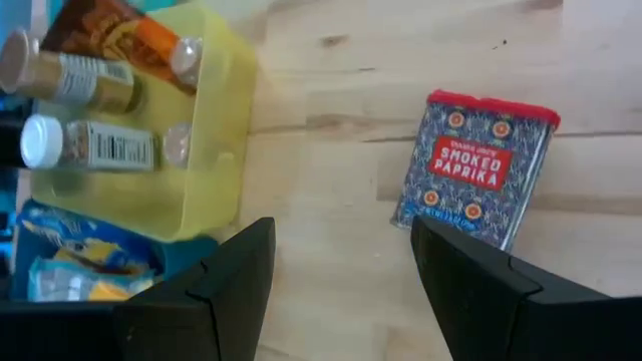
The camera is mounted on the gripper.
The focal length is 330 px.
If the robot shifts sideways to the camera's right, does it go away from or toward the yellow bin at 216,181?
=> away from
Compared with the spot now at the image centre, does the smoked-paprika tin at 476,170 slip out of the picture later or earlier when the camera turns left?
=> earlier
